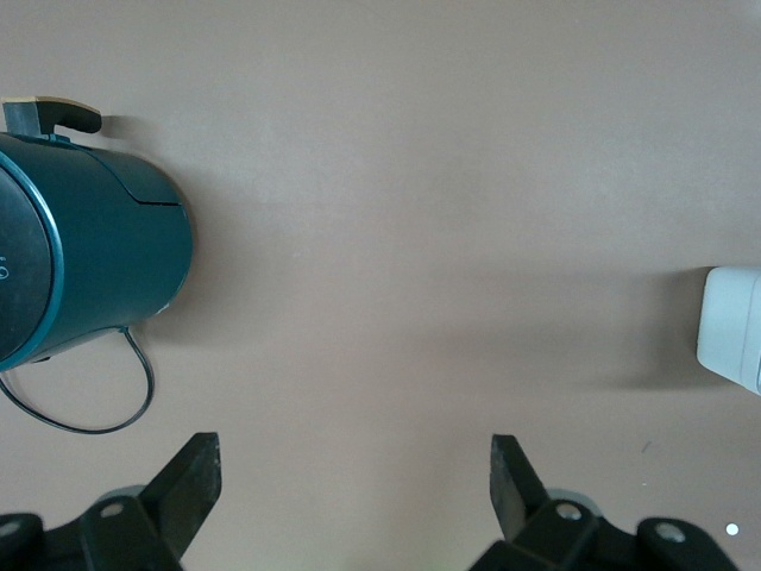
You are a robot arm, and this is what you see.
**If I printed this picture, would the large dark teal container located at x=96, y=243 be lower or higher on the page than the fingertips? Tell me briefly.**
The large dark teal container located at x=96, y=243 is higher in the picture.

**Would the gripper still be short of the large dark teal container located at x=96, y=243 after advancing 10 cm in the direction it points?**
Yes

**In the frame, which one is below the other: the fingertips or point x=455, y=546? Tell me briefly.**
In the frame, point x=455, y=546 is below the fingertips.

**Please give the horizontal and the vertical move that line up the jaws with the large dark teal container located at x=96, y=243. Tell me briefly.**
I'd say 24.8 cm left and 8.3 cm up.

